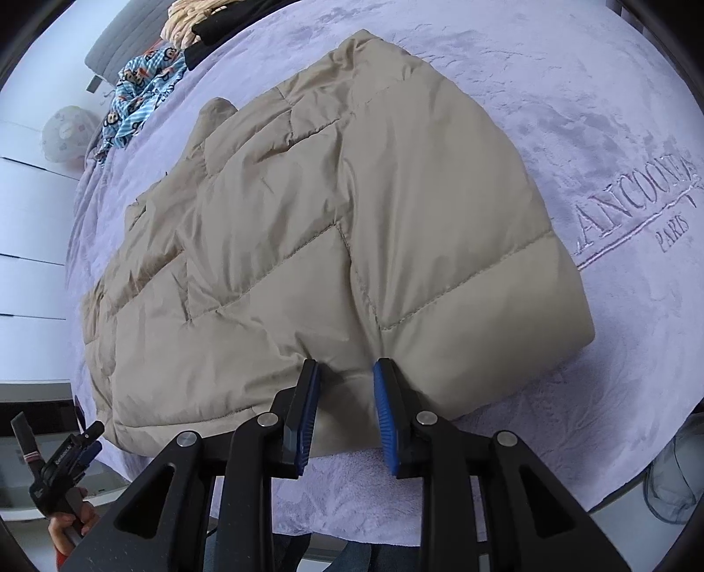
Input: I want the one farther from the camera, the jacket at (334,212) or pixel (234,111).
Output: Pixel (234,111).
Input: Where along the depth axis is pixel (211,152), counting from the camera?
Output: 180 millimetres.
Input: I'd like the distance from the camera to pixel (367,292).
Output: 114 millimetres.
Input: Which object has the greater depth, pixel (337,206) or pixel (228,223)?
Output: Pixel (228,223).
Input: Guess how far pixel (236,86) is from the lens.
Output: 291 millimetres.
